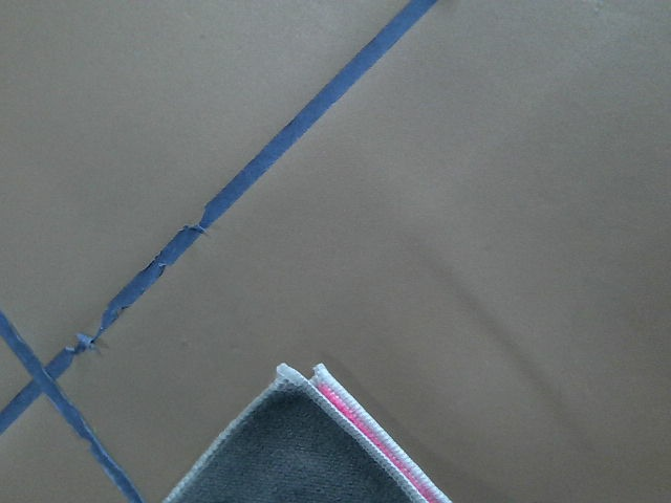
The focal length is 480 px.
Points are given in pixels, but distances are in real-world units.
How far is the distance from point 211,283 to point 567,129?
200mm

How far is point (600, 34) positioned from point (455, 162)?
9.2cm

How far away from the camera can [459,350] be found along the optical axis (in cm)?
24.4

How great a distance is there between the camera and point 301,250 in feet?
0.847

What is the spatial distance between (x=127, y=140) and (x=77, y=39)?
70 mm

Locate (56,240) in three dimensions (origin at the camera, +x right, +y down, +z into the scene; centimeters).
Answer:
(-16.4, -0.5, 28.3)

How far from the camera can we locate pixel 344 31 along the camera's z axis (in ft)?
0.842

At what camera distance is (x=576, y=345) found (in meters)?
0.235

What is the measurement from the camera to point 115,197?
0.909 feet

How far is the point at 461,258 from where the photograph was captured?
24.4cm

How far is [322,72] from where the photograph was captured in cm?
25.8

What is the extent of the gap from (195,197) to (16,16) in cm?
16.3

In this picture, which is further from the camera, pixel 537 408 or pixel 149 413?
pixel 149 413

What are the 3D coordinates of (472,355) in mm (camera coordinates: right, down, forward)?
(68, 53, 243)

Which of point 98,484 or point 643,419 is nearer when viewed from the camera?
point 643,419

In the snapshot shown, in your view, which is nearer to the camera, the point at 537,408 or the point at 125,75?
the point at 537,408

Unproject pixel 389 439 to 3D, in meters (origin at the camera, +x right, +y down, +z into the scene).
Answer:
(0.027, 0.097, 0.248)

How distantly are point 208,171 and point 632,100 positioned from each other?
218 millimetres

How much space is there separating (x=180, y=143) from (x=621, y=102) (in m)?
0.228

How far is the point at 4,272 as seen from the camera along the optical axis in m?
0.288

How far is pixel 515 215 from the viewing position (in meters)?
0.240
